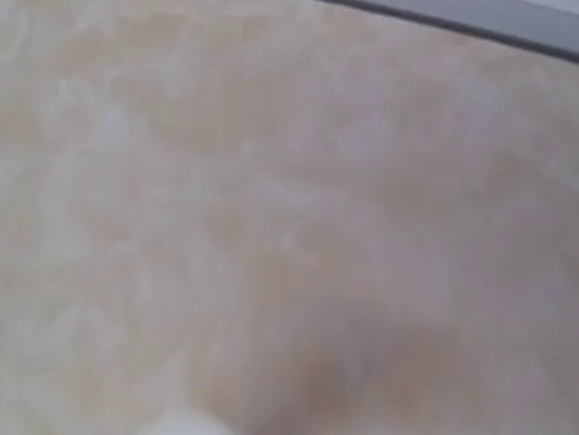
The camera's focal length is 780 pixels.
Q1. Checking: how far is the spot at pixel <3, 214> from my camera right now? No need to be exact.
A1. 275 mm.

Q2. Give me the range from the camera to the spot at pixel <513, 159>. No need to be exact.
A2. 259 mm.

Q3. distance from camera to the spot at pixel <479, 361>? No need to be exact.
A3. 229 mm.

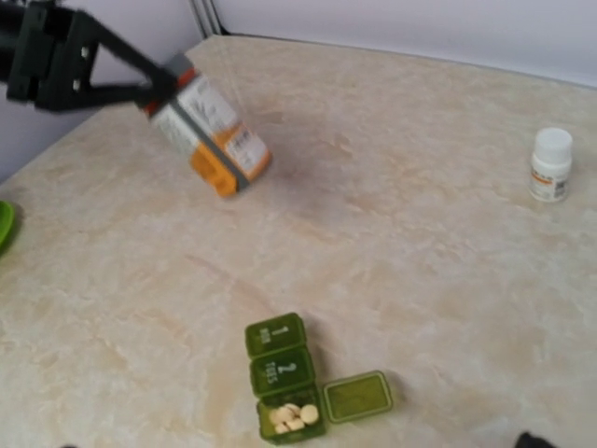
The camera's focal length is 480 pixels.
Q4. Checking: how far is the spot at pixel <460, 56> from my camera right now? No need to be exact.
A4. 611 mm.

Q5. Give me the range from the camera to the spot at pixel <466, 396>. No need to be exact.
A5. 284 mm.

Q6. distance from camera to the spot at pixel <492, 244>? No need to be exact.
A6. 364 mm.

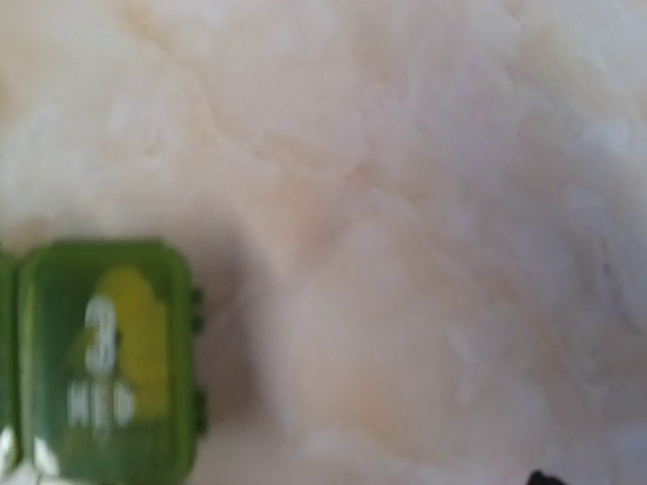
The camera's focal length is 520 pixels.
Q7. Checking: how far is the spot at pixel <224, 200> from my camera right now? No need to be exact.
A7. 108 mm.

Q8. Give me the range from the camera to the spot at pixel <383, 427>. No need to be exact.
A8. 107 mm.

Q9. distance from camera to the spot at pixel <505, 246>? No need to be exact.
A9. 117 mm.

